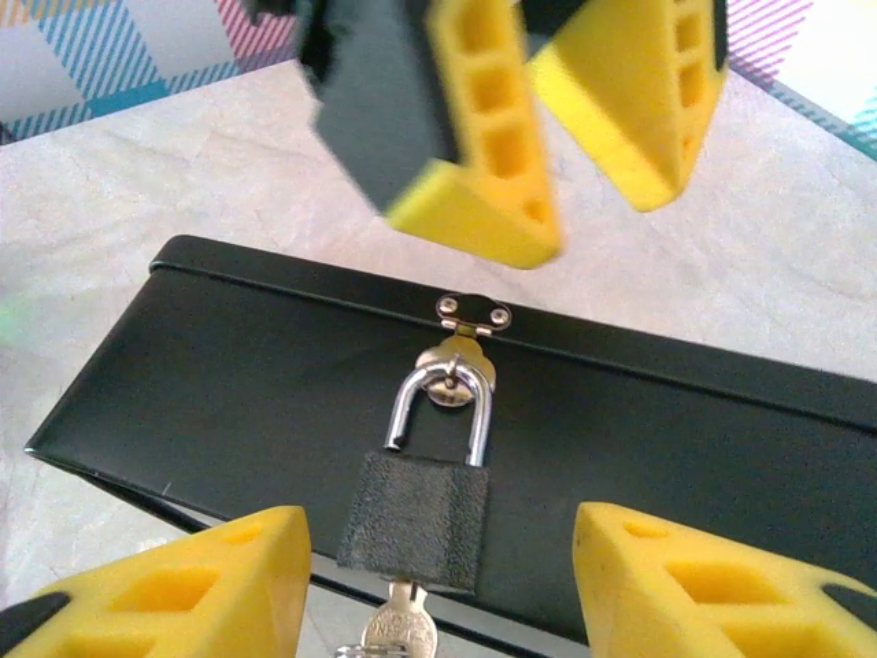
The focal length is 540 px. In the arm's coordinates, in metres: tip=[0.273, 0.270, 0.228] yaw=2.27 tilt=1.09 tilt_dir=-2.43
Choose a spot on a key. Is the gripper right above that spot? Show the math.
Key: at (398, 635)
Where the gripper would land: (442, 573)
Offset right in the image ≈ -0.010 m
Offset up in the image ≈ -0.011 m
Image right, in the arm's axes = (cos(yaw), sin(yaw)) = (cos(2.27), sin(2.27)) = (-0.644, 0.765)
Image up, in the arm's axes = (-sin(yaw), cos(yaw)) = (-0.765, -0.644)
Move = offset right × image right + offset up × image up = -0.010 × (-0.644, 0.765) + (-0.011) × (-0.765, -0.644) = (0.015, -0.001) m
Target = tip + move = (0.273, 0.270) + (0.015, -0.001) = (0.288, 0.269) m
Distance to move = √(0.015² + (-0.001)²) = 0.015 m
Lined up (within 0.02 m)? 0.015 < 0.02, so yes
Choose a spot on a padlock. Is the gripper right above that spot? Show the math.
Padlock: at (415, 514)
Where the gripper would land: (442, 573)
Offset right in the image ≈ -0.006 m
Offset up in the image ≈ 0.013 m
Image right, in the arm's axes = (cos(yaw), sin(yaw)) = (cos(2.27), sin(2.27)) = (-0.644, 0.765)
Image up, in the arm's axes = (-sin(yaw), cos(yaw)) = (-0.765, -0.644)
Move = offset right × image right + offset up × image up = -0.006 × (-0.644, 0.765) + 0.013 × (-0.765, -0.644) = (-0.006, -0.013) m
Target = tip + move = (0.273, 0.270) + (-0.006, -0.013) = (0.267, 0.257) m
Distance to move = √((-0.006)² + (-0.013)²) = 0.014 m
Lined up (within 0.02 m)? 0.014 < 0.02, so yes
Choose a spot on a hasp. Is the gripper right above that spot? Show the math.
Hasp: at (470, 317)
Where the gripper would land: (442, 573)
Offset right in the image ≈ 0.009 m
Offset up in the image ≈ 0.072 m
Image right, in the arm's axes = (cos(yaw), sin(yaw)) = (cos(2.27), sin(2.27)) = (-0.644, 0.765)
Image up, in the arm's axes = (-sin(yaw), cos(yaw)) = (-0.765, -0.644)
Move = offset right × image right + offset up × image up = 0.009 × (-0.644, 0.765) + 0.072 × (-0.765, -0.644) = (-0.061, -0.039) m
Target = tip + move = (0.273, 0.270) + (-0.061, -0.039) = (0.212, 0.231) m
Distance to move = √((-0.061)² + (-0.039)²) = 0.072 m
Lined up (within 0.02 m)? 0.072 ≥ 0.02, so no
